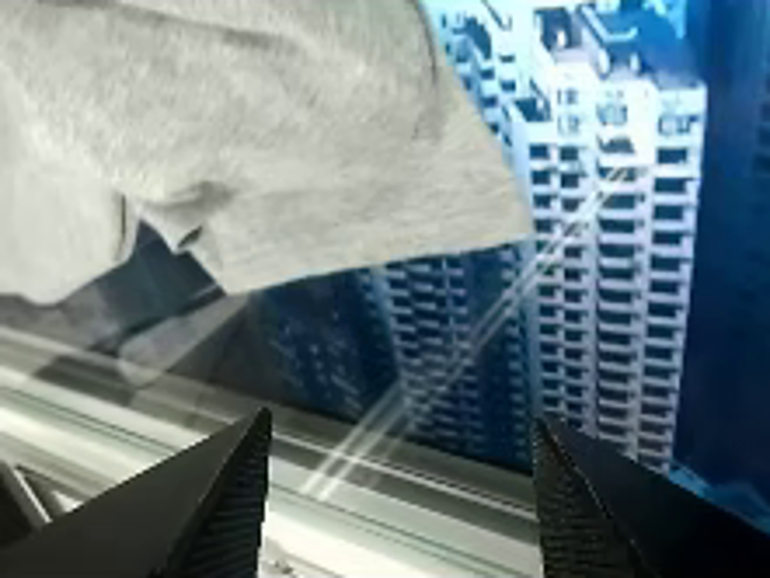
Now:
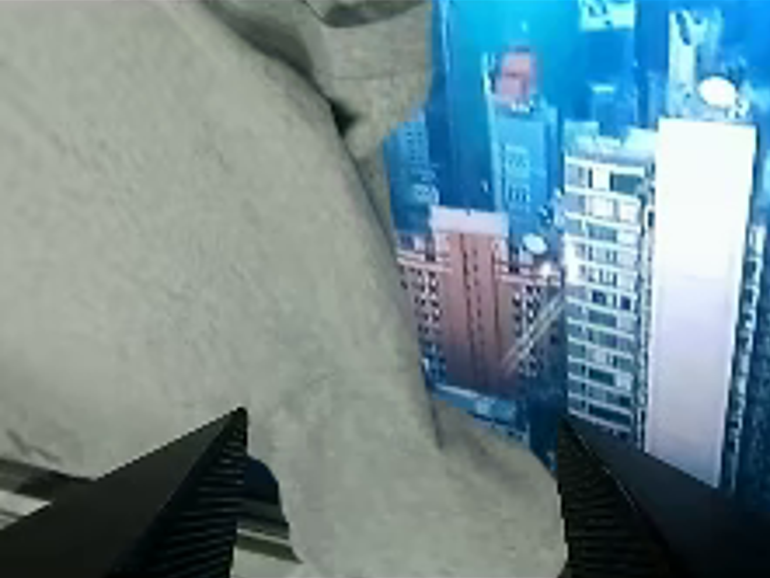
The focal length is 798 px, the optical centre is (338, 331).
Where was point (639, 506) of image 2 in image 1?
on the gripper
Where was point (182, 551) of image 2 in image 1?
on the gripper
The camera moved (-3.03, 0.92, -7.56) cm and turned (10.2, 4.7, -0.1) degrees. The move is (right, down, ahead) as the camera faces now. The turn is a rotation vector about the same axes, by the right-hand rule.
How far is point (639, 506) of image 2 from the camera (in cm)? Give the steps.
In image 1: it moves with the camera, so can't triangulate
Depth ≈ 13.3 cm
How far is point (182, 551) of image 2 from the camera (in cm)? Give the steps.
In image 1: it moves with the camera, so can't triangulate
Depth ≈ 13.3 cm
